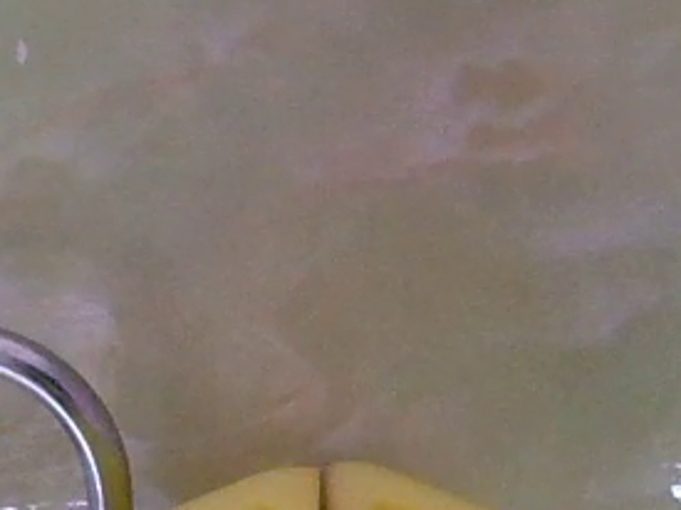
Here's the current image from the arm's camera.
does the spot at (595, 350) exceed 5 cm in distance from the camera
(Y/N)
Y
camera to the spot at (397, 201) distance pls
approx. 8.9 cm
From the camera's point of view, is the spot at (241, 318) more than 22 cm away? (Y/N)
N
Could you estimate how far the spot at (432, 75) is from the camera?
approx. 8.5 cm
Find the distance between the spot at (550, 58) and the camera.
approx. 8.4 cm
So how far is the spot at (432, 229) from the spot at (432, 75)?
approx. 1.4 cm
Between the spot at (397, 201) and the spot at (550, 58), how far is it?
approx. 1.9 cm
